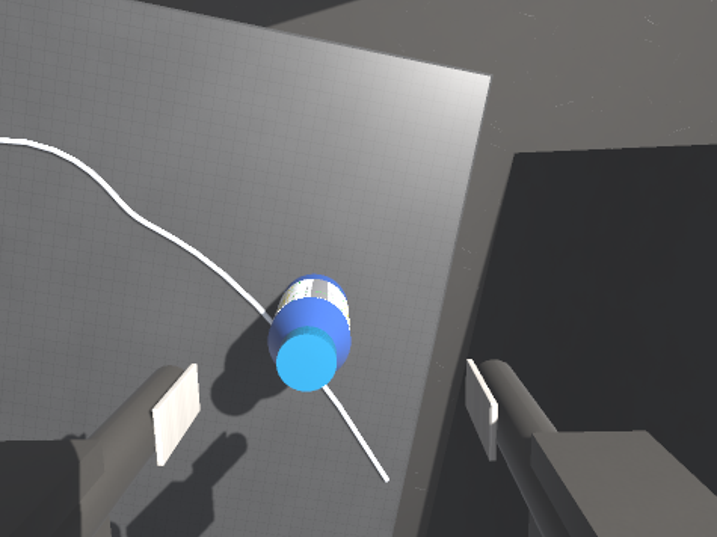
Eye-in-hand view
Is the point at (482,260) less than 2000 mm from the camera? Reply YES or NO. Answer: YES.
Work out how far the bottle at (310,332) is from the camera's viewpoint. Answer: Approximately 263 mm.
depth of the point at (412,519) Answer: Approximately 1233 mm.
